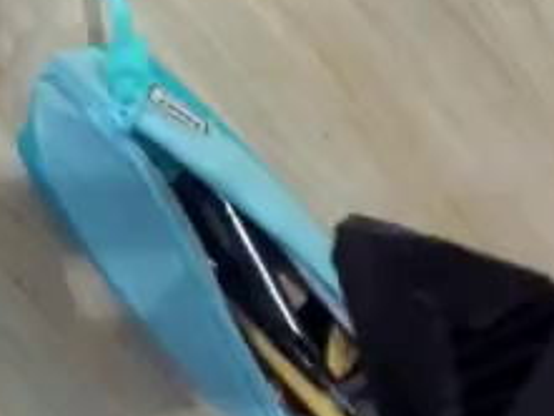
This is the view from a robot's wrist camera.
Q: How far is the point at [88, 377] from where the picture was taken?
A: About 44 centimetres
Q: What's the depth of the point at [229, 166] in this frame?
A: About 38 centimetres
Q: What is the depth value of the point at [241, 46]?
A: About 47 centimetres
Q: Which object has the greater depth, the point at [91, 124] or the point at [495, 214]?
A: The point at [495, 214]
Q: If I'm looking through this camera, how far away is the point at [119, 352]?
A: About 44 centimetres
